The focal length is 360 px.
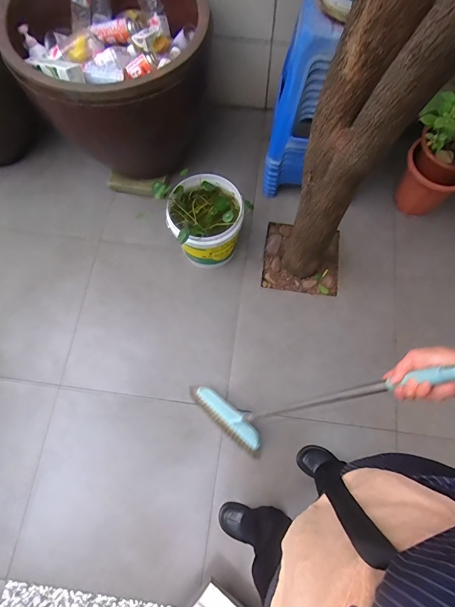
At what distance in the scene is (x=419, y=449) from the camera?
1166 millimetres

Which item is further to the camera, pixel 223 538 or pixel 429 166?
pixel 429 166

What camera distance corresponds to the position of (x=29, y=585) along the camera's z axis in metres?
1.062

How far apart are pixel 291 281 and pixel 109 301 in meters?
0.684

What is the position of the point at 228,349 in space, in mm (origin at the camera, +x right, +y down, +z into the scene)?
(4, 170, 1290)

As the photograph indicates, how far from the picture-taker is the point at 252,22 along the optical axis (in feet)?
4.551

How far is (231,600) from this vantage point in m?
0.938

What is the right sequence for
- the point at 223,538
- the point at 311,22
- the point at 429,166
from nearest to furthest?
the point at 311,22 → the point at 223,538 → the point at 429,166

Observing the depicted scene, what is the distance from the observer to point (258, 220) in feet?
4.735

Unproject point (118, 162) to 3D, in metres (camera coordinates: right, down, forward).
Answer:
(-0.398, -0.515, 1.350)

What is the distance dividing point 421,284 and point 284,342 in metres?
0.604

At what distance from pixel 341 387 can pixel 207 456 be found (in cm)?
50.3

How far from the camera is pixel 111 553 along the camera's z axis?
1107 mm

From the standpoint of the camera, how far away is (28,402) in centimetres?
125.9

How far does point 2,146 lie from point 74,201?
1.154 feet

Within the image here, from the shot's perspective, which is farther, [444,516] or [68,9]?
[68,9]

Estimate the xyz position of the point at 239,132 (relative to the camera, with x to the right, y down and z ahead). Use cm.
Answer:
(5.2, -70.4, 151.3)

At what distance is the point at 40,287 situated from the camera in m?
1.423

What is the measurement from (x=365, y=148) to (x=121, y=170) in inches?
39.51

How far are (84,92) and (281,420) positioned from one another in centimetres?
112.0

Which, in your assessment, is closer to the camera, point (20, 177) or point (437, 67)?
point (437, 67)

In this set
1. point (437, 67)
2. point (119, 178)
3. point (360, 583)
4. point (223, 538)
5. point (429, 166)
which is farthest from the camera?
point (119, 178)

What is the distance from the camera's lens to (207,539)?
110.4cm
